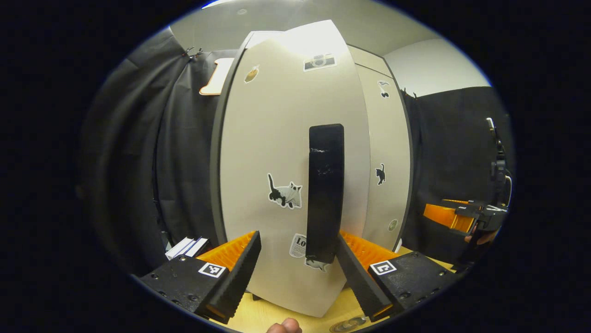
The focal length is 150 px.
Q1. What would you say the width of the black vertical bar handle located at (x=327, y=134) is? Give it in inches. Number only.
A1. 1.2

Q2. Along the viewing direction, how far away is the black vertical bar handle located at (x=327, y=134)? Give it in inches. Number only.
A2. 4.7

